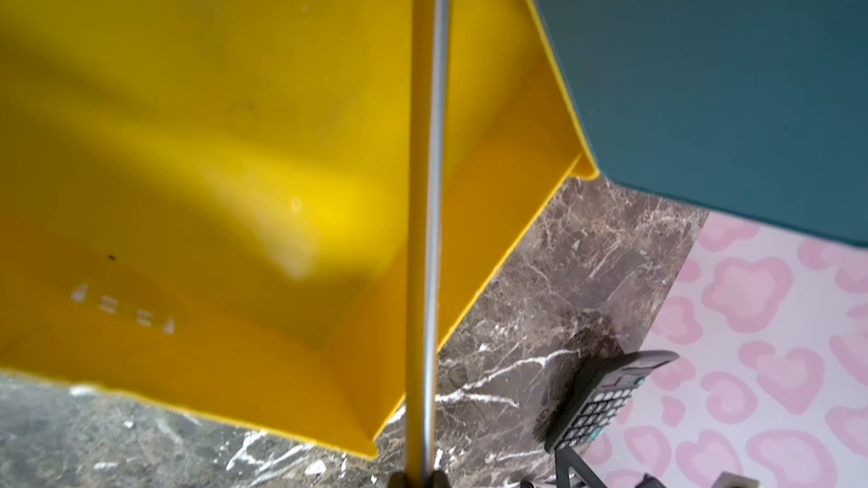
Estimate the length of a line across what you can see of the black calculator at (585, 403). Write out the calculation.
Real size ≈ 13.7 cm
Endpoints: (544, 444), (640, 350)
Apparent size = sqrt((640 - 544)^2 + (444 - 350)^2) = 134 px
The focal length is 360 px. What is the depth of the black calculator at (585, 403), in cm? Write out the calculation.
Depth = focal length * real size / apparent size = 360 * 13.7 / 134 = 36.8 cm
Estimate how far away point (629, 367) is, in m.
0.356
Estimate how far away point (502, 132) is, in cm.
16.8
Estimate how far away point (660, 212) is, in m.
0.334
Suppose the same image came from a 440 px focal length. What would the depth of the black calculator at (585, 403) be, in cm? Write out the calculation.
Depth = focal length * real size / apparent size = 440 * 13.7 / 134 = 45.0 cm
